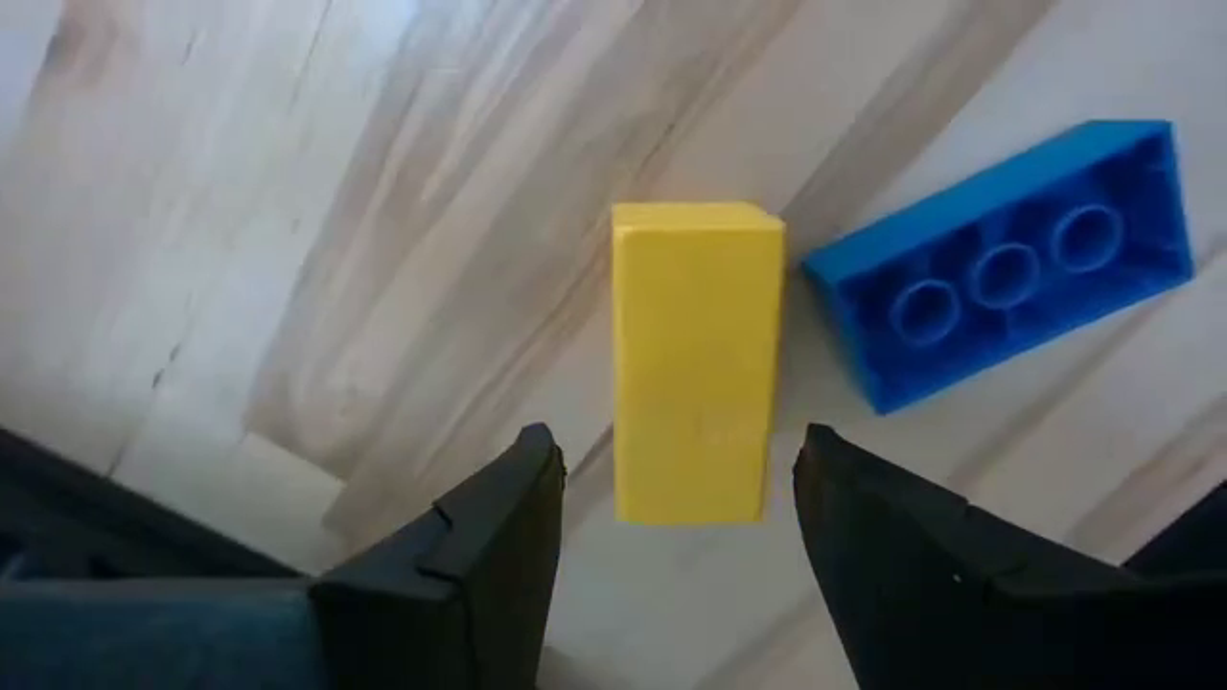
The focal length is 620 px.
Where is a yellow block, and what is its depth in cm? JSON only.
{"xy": [696, 361], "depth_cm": 11.1}
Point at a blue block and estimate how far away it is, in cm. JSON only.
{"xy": [997, 269], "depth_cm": 11.3}
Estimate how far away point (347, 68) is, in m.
0.118
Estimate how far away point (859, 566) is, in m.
0.081
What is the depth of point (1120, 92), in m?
0.117
